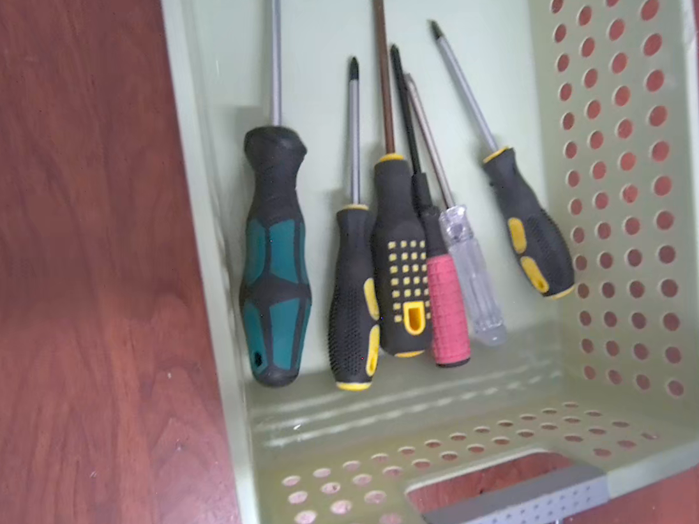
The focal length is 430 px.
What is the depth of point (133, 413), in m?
0.201
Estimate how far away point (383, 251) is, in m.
0.211
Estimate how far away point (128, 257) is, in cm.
20.0
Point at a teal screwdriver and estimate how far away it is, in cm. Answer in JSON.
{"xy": [273, 297], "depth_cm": 18.3}
